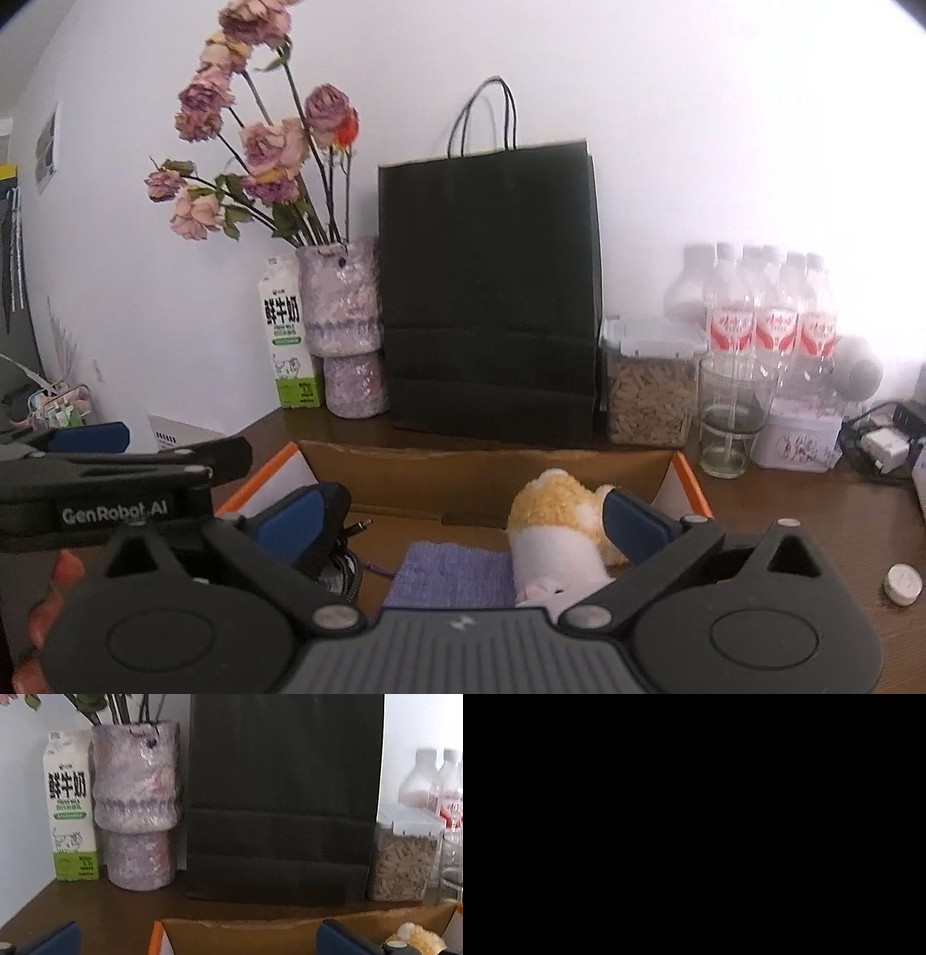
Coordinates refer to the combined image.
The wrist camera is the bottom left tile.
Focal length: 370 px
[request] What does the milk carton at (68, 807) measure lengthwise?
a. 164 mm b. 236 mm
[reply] b.
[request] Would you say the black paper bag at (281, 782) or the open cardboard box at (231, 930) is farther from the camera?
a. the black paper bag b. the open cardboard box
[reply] a.
